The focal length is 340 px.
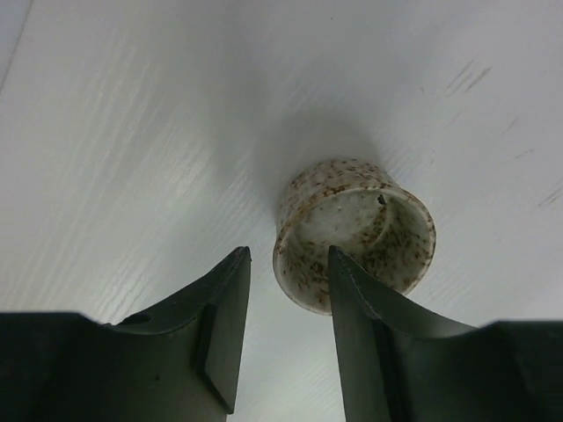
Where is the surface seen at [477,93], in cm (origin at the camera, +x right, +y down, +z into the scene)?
(8.8, -5.4, 15.7)

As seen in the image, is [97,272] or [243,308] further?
[97,272]

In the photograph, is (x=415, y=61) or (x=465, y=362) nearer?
(x=465, y=362)

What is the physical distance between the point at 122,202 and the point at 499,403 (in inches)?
6.79

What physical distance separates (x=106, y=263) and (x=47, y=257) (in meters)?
0.03

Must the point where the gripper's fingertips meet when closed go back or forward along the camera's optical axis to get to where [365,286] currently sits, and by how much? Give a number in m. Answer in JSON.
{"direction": "back", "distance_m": 0.051}

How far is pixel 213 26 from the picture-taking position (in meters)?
0.14

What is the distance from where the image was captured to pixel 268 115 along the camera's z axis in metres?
0.15

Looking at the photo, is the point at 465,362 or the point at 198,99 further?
the point at 198,99

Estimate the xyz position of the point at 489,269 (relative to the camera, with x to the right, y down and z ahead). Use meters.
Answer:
(0.126, 0.036, 0.212)

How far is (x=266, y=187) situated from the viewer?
0.565 feet

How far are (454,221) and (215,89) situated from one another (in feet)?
0.48

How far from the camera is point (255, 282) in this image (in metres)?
0.20

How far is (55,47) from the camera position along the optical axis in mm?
134

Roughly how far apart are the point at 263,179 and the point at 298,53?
60 millimetres

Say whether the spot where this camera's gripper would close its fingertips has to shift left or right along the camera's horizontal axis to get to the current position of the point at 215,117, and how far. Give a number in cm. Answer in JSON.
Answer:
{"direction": "left", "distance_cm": 3.2}

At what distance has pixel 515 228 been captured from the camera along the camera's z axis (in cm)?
19.7

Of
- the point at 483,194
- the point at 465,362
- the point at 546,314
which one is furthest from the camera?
the point at 546,314

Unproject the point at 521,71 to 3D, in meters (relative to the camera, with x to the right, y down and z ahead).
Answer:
(0.106, -0.063, 0.154)

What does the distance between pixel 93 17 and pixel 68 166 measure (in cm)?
6.7

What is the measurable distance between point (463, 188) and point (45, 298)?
0.24 metres

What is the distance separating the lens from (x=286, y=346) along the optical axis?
0.763 ft

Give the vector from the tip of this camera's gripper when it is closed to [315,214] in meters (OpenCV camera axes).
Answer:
(0.014, -0.017, 0.026)

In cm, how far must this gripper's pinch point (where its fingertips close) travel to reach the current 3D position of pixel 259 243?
4.2

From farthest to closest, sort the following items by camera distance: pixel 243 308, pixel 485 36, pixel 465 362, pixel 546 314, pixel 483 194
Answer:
pixel 546 314 → pixel 483 194 → pixel 485 36 → pixel 243 308 → pixel 465 362

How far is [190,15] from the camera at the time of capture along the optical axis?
13.3 centimetres

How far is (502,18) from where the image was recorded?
14.2 centimetres
